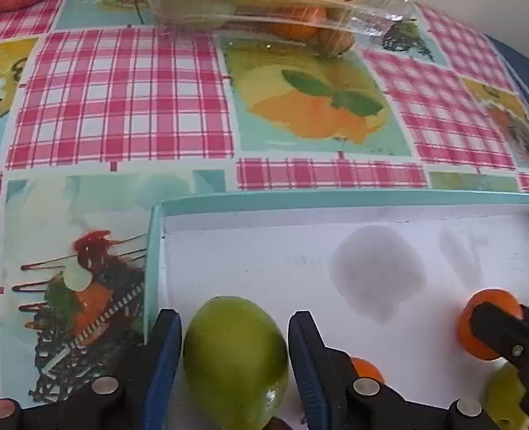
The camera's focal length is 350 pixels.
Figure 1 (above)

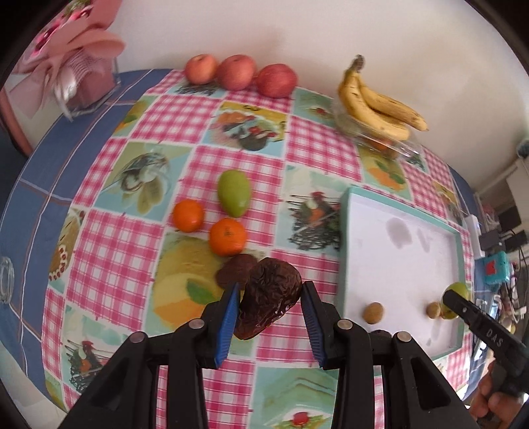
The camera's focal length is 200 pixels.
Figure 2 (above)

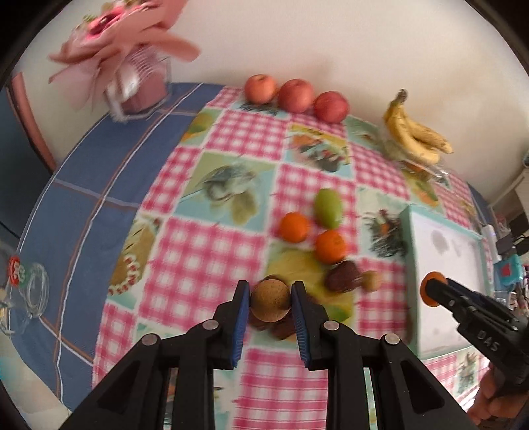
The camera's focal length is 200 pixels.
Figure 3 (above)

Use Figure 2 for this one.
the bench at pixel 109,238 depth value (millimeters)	187
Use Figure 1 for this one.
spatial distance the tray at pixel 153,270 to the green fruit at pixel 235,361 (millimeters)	45
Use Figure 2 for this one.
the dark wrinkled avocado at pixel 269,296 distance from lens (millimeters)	106
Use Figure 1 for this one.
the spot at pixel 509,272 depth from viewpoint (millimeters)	205
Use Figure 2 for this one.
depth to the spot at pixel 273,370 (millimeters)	176
